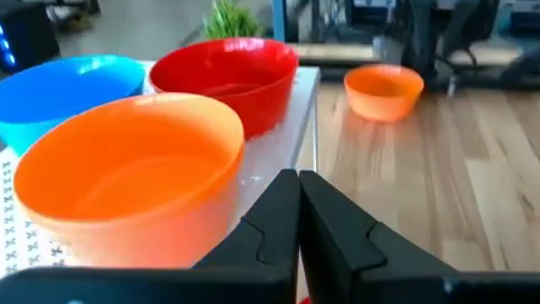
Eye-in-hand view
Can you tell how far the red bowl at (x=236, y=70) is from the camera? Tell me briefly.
In camera coordinates, the red bowl at (x=236, y=70) has a depth of 36.7 cm.
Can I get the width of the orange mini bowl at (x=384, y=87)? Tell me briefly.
Width-wise, the orange mini bowl at (x=384, y=87) comes in at 10.9 cm.
